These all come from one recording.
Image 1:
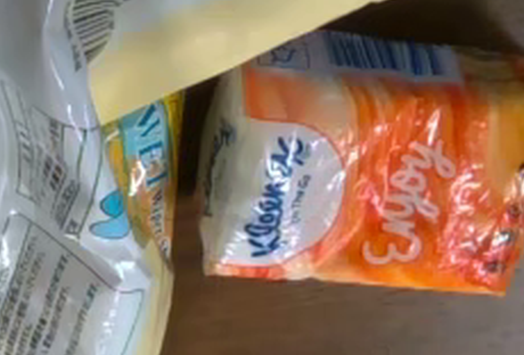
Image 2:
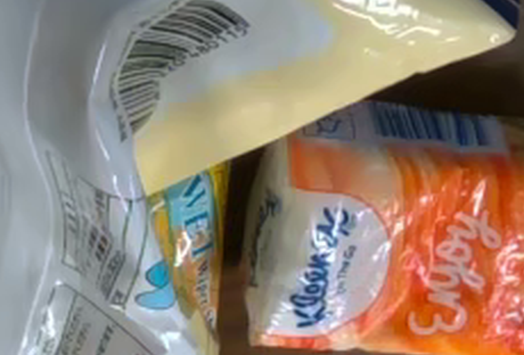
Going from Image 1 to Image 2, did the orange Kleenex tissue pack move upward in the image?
No
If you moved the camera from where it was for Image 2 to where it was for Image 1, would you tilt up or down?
Down
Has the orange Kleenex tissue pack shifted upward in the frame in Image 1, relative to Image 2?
Yes
